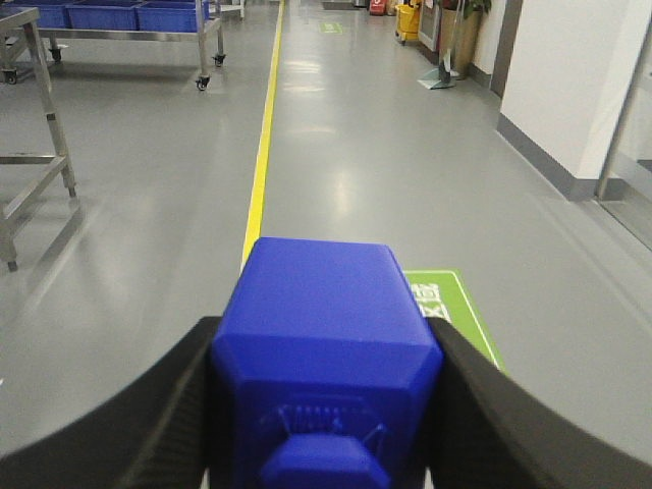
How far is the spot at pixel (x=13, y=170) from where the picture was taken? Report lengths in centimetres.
Maybe 244.7cm.

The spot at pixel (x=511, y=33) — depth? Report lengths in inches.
The depth is 138.8in.

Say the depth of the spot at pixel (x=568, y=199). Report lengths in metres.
Maybe 2.397m.

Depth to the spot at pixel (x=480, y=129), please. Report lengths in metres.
Somewhere near 3.195m.

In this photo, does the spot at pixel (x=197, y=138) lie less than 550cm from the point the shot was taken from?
yes

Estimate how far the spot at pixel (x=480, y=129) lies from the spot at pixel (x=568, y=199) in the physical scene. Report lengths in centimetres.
About 94.9cm apart.

